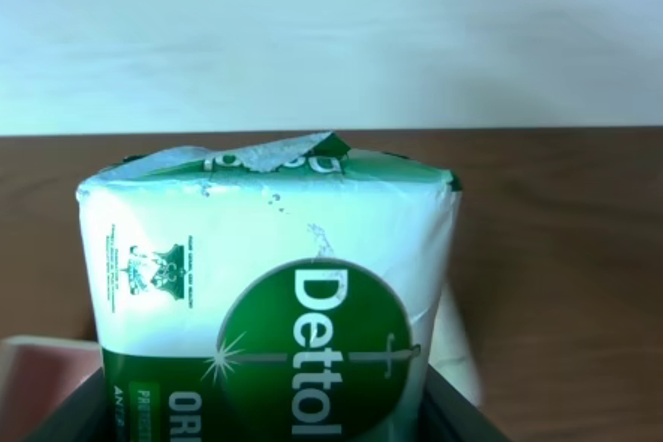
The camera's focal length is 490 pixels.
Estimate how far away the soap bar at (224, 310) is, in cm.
7.1
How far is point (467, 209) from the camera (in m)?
0.497
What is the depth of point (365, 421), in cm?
7.0
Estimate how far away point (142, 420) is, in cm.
7.0
